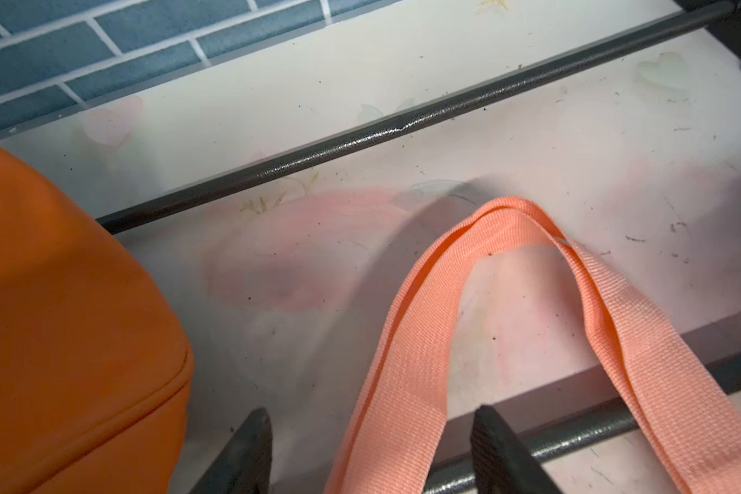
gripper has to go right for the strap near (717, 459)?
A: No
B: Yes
B: Yes

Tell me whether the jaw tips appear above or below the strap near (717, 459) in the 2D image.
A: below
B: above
B: above

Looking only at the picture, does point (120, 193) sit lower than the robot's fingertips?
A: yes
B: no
B: no

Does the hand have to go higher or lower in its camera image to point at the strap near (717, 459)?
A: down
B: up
A: down

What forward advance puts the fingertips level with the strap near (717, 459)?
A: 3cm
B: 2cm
B: 2cm

